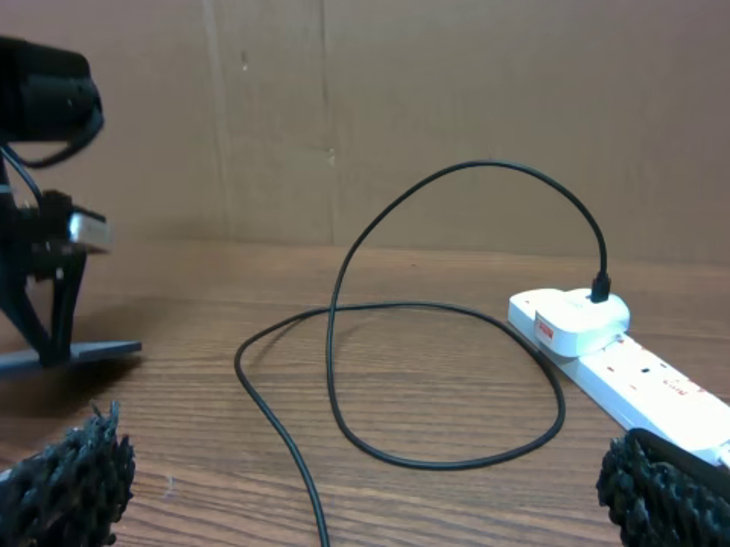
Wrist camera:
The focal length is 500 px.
With respect to the gripper tips, the lateral displacement of the white power strip is 18 centimetres right.
The white power strip lies ahead of the gripper tips, along the gripper axis, by 20 centimetres.
